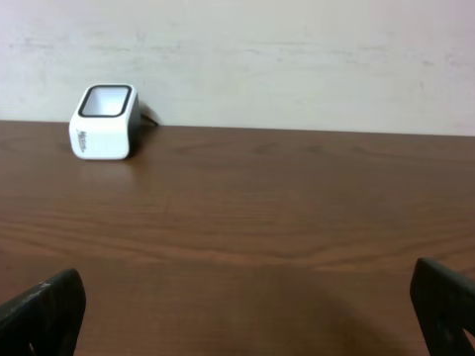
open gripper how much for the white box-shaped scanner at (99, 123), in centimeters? 8.7 cm.
